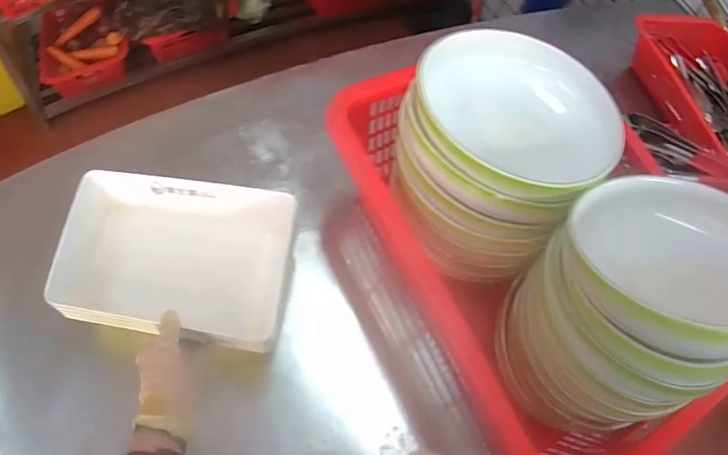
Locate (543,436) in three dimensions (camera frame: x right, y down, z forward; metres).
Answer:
(0.258, 0.283, 0.681)

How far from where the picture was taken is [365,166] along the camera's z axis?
62.5cm

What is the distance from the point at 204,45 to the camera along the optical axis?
1.75m

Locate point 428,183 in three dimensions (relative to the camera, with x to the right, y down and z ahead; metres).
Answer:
(0.073, -0.050, 0.603)

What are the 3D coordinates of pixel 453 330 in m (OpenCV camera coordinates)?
(0.092, 0.104, 0.539)

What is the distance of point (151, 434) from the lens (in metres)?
0.46

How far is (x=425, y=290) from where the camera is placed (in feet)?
1.86

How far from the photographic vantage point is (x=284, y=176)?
0.79 m

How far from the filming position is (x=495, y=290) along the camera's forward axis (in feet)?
2.18

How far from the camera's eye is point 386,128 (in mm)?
749

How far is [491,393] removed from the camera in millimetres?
515

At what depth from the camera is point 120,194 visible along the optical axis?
0.64 meters

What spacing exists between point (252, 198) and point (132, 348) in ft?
0.80
